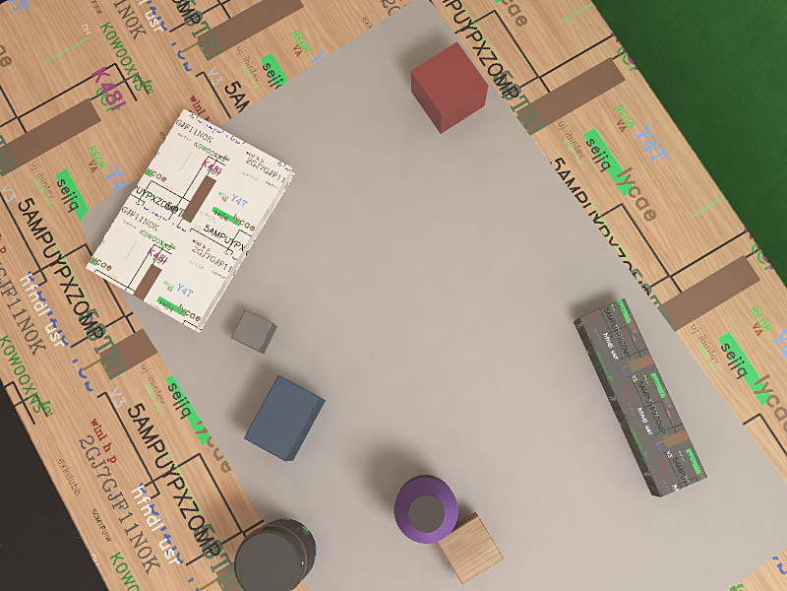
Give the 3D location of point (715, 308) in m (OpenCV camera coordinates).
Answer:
(0.323, 0.013, 0.914)

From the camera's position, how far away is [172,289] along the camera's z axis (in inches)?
35.89

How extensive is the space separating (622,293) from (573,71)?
0.24 m

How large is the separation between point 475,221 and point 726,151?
1.395 ft

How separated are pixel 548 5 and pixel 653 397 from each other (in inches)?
16.80

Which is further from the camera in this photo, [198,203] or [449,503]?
[198,203]

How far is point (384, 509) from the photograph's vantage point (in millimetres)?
891

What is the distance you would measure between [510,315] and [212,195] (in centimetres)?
32.4

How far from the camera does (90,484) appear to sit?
2.964ft

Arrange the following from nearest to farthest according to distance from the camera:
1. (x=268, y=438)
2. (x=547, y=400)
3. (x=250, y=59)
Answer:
(x=268, y=438)
(x=547, y=400)
(x=250, y=59)

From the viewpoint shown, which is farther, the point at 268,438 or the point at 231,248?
the point at 231,248

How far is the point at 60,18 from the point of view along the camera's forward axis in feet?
3.23

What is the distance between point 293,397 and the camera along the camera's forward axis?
0.85 meters

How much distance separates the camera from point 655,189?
93.6 cm

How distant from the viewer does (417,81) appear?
2.972ft

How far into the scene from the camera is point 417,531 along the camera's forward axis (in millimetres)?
774

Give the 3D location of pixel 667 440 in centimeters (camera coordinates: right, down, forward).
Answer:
(25.8, 13.7, 85.9)
